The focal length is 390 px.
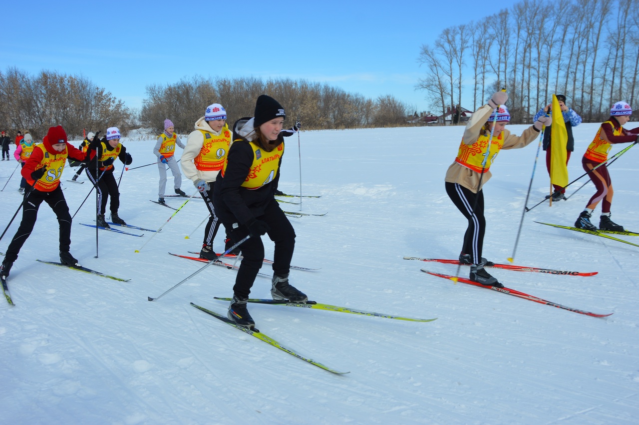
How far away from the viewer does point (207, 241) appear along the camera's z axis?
5.30 m

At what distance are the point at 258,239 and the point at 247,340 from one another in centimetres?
78

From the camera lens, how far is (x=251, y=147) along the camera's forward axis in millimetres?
2850

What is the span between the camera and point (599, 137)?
5.93 m

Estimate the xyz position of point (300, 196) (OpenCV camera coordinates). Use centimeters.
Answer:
(-39, -34, 821)

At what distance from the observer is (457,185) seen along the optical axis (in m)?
4.14

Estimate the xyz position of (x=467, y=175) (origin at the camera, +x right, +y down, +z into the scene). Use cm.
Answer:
(155, -39, 411)

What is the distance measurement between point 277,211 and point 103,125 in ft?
129

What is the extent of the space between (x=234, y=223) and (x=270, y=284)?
1.40 m

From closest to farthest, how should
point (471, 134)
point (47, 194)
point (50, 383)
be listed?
point (50, 383)
point (471, 134)
point (47, 194)

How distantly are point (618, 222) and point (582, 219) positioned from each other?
809 millimetres

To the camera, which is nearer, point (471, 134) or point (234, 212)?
point (234, 212)

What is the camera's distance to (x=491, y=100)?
11.7 ft

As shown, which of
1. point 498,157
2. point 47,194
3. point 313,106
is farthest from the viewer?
point 313,106

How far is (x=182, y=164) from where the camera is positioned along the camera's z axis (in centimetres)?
497

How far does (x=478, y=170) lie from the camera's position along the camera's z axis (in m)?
4.08

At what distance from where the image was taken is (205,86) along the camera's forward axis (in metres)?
42.6

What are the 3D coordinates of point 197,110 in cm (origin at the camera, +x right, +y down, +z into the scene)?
(-1260, -1061, 4044)

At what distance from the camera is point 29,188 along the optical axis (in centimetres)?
459

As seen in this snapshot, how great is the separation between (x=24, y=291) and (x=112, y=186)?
12.6 feet

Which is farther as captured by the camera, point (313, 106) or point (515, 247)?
point (313, 106)

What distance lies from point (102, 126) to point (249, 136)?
3959 cm

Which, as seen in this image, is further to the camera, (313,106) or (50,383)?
(313,106)
